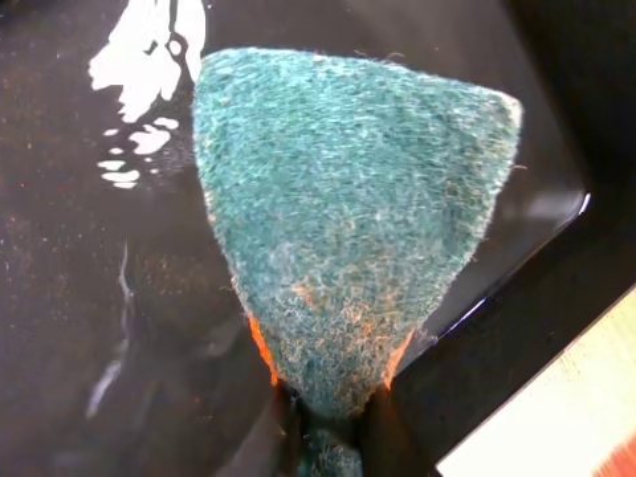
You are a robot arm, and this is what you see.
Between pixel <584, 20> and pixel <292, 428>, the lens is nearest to pixel <292, 428>.
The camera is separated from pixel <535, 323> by 14.6 centimeters.
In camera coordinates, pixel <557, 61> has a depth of 15.4 centimeters.
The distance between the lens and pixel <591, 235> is 16.1 centimeters.
